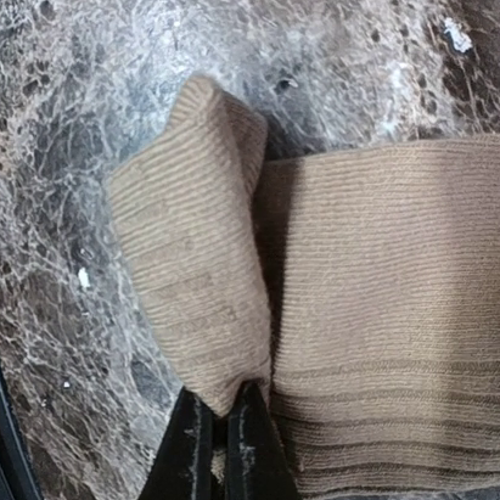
Which way should the end effector shift to line up with the tan sock at x=439, y=285, left or right? Reply in plain English.
It's right for the tan sock at x=439, y=285.
